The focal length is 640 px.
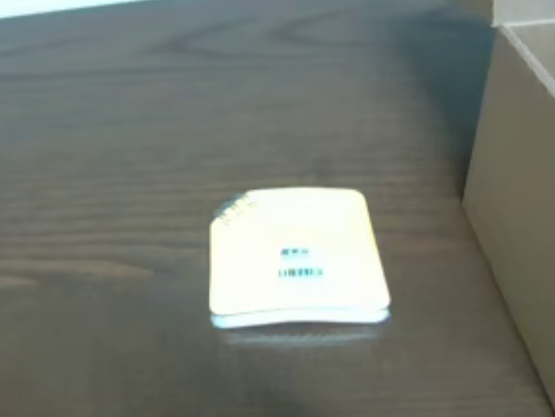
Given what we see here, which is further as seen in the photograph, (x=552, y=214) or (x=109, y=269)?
(x=109, y=269)

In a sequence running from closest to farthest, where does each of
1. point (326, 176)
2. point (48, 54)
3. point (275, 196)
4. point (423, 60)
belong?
1. point (275, 196)
2. point (326, 176)
3. point (423, 60)
4. point (48, 54)

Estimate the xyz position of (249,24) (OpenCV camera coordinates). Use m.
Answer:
(-0.025, -0.148, 0.530)

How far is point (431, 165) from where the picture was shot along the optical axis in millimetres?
382

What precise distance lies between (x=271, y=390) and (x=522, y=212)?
4.90 inches

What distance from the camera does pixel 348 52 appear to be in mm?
486

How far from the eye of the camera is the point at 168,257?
32.7cm

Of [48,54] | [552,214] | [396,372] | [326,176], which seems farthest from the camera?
[48,54]

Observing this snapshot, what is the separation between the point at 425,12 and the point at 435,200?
22.9 centimetres

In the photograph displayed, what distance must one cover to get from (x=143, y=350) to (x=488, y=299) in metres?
0.157

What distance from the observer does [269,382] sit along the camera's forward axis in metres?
0.270

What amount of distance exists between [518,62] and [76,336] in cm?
22.1

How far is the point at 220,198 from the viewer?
1.191 feet

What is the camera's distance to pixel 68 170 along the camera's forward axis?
0.387 m

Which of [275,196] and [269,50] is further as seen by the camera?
[269,50]

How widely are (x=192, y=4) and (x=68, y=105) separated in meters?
0.175

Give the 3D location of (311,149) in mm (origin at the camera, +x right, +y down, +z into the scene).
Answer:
(18, -35, 397)

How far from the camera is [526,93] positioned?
0.266 m

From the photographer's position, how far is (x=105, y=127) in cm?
42.3

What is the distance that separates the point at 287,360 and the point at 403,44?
295mm

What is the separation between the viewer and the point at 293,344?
0.285m

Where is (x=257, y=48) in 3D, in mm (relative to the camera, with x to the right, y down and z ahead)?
(-17, -121, 499)

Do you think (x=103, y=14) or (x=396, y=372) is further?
(x=103, y=14)
